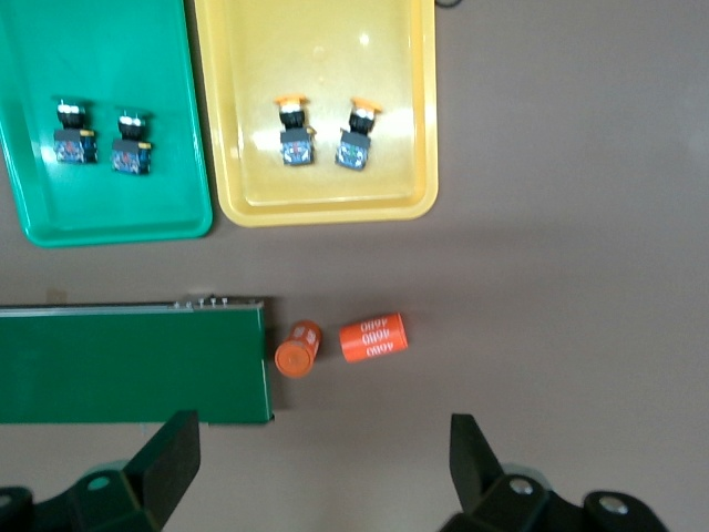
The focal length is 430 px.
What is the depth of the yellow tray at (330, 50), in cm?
50.2
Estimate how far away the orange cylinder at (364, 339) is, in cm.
53.8
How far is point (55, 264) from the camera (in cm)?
57.8
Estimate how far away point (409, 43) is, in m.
0.492
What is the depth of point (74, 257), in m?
0.575
